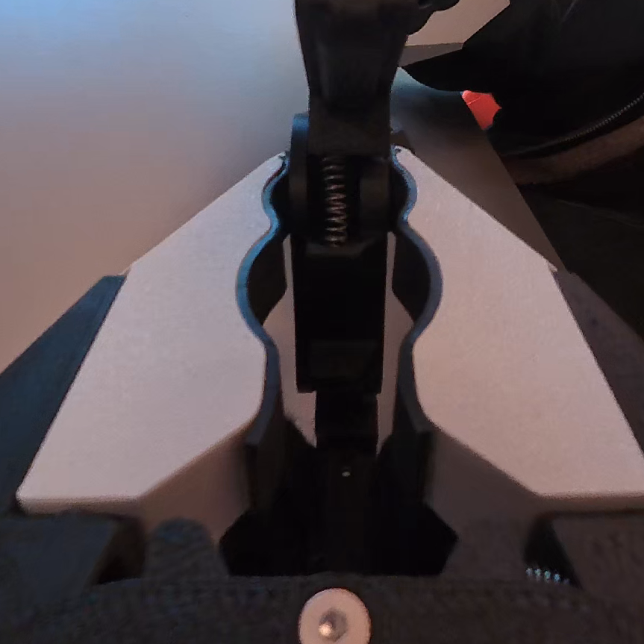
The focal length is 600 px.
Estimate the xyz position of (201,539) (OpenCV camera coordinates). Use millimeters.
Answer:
(-12, 20, 65)

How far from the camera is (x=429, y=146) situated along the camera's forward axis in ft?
1.300

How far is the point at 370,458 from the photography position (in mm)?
160

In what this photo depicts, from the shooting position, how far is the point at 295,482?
19.0 centimetres

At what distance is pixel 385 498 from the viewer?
0.653 ft

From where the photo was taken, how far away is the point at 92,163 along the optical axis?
23.7 centimetres

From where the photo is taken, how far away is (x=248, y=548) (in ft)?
0.574

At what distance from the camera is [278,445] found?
0.085 m

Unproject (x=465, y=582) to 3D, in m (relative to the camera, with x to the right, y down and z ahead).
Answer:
(0.013, 0.022, 0.058)

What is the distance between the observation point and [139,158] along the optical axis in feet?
0.825

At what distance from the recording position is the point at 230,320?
0.087m
